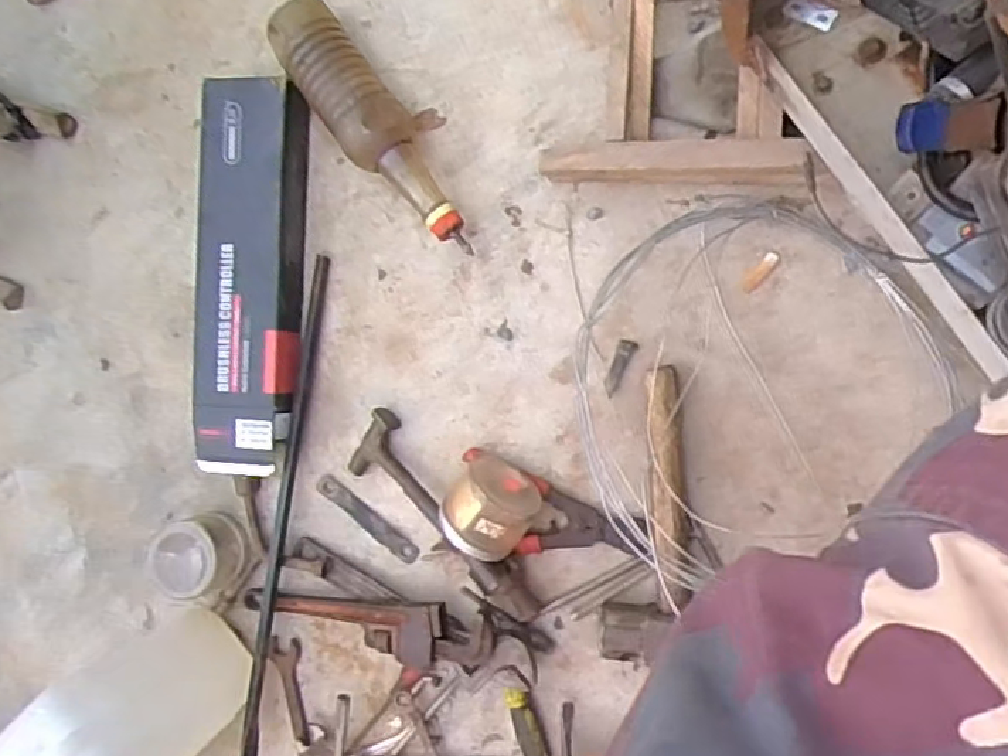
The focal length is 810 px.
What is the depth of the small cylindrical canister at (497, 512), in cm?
79.6
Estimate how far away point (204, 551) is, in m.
0.83
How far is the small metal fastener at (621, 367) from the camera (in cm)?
81.5
